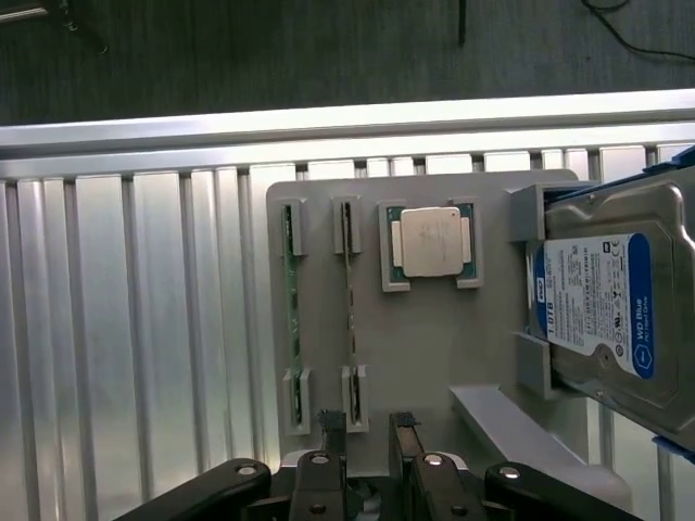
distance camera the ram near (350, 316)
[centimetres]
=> 27.3cm
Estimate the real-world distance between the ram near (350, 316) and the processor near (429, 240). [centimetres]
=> 6.9cm
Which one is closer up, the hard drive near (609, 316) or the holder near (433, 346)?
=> The hard drive
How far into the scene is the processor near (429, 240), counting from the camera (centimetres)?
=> 26.8cm
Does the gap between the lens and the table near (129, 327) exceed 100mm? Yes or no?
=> Yes
